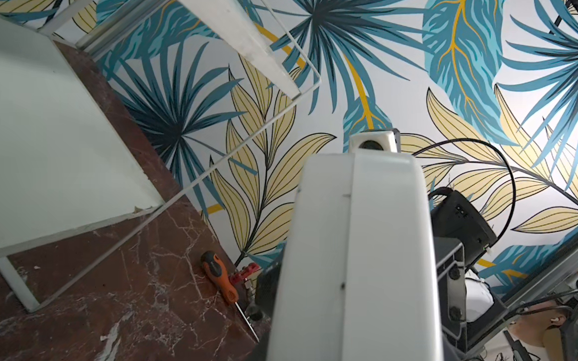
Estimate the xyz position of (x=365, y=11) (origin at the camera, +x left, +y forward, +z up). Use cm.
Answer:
(-17.8, 72.8, 36.5)

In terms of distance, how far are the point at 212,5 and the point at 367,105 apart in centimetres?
65.4

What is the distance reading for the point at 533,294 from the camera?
687 millimetres

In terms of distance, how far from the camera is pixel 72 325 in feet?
1.374

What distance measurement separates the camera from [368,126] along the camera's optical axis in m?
0.746

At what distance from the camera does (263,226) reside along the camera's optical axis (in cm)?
81.6

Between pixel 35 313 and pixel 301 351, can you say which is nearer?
pixel 301 351

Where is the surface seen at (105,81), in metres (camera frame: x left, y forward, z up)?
(0.390, 0.807, 0.207)

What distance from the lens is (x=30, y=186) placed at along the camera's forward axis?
25.3 centimetres

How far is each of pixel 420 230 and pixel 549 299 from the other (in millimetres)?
855

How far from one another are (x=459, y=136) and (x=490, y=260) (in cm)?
28.1

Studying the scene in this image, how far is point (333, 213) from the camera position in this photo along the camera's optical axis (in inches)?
3.69

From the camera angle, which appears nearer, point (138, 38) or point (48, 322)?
point (48, 322)

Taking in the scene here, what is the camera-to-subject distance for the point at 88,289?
462 millimetres

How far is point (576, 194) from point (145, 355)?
86.8cm

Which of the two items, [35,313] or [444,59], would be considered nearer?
[35,313]

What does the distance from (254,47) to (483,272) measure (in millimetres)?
766

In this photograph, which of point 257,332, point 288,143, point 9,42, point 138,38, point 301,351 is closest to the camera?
point 301,351

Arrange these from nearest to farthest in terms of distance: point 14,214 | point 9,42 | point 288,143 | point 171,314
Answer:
point 14,214
point 9,42
point 171,314
point 288,143

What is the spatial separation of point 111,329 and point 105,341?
0.058 feet

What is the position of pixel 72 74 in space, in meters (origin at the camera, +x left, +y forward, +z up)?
(0.210, 0.371, 0.101)

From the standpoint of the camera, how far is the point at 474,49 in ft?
2.237

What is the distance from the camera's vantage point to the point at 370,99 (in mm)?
740
